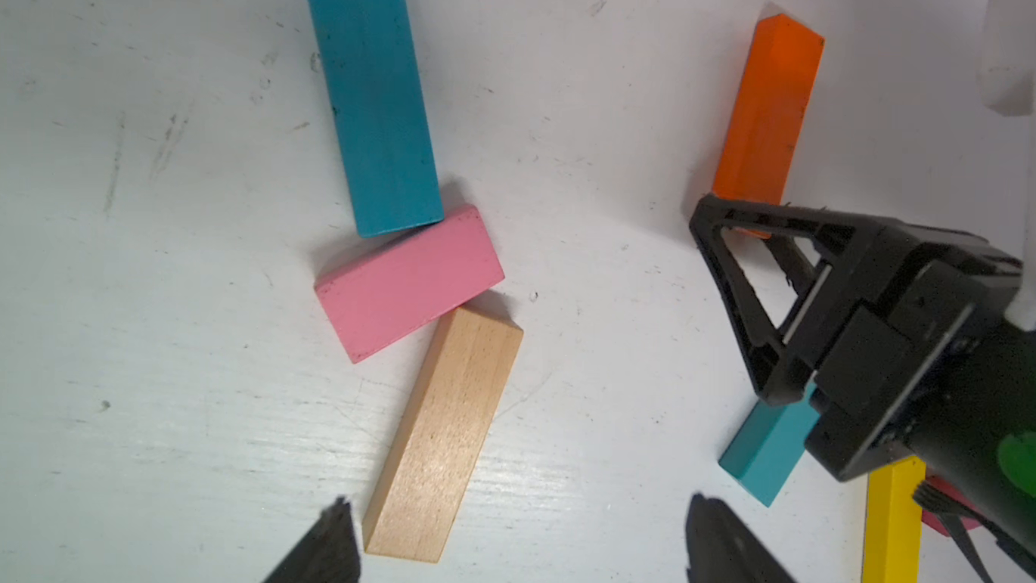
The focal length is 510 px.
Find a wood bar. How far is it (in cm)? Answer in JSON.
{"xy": [443, 435], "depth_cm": 18.5}
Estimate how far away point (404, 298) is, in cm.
17.3
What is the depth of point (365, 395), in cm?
18.7
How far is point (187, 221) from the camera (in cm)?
15.9
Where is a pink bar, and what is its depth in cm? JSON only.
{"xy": [411, 280], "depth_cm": 17.3}
